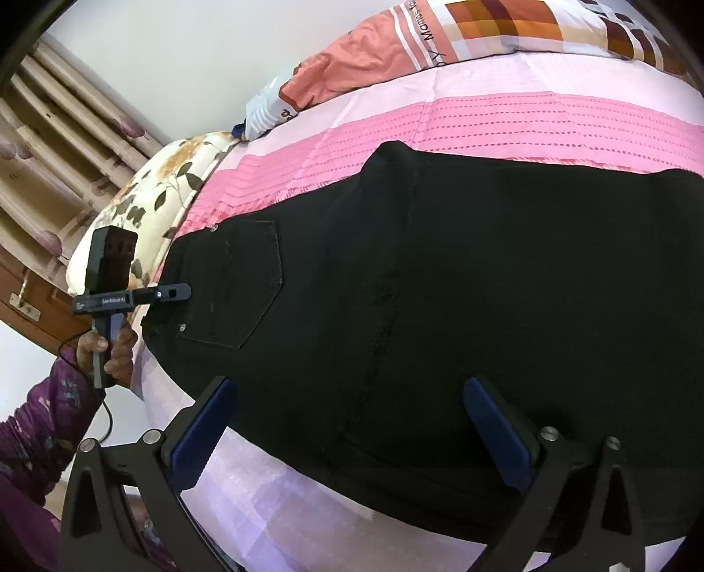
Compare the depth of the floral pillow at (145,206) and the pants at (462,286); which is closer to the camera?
the pants

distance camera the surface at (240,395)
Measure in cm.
roughly 16.7 cm

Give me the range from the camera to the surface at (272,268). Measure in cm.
roughly 19.5 cm

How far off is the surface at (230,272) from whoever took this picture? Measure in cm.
roughly 21.9 cm

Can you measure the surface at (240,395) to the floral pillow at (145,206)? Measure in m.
roughly 0.618 m

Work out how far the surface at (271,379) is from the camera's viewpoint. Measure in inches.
roughly 6.3 in

